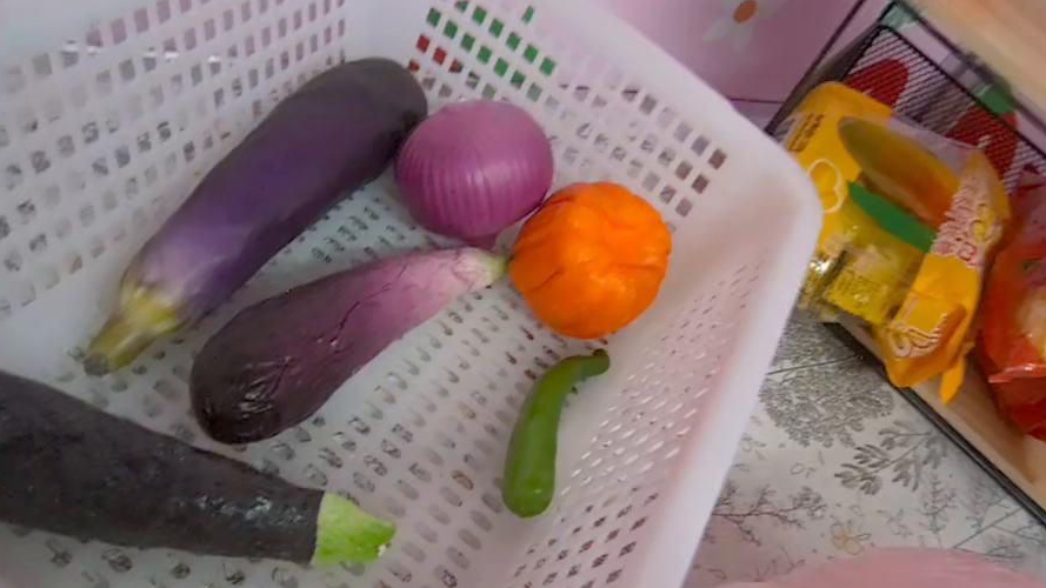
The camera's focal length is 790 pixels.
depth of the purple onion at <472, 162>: 35cm
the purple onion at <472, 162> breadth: 7cm
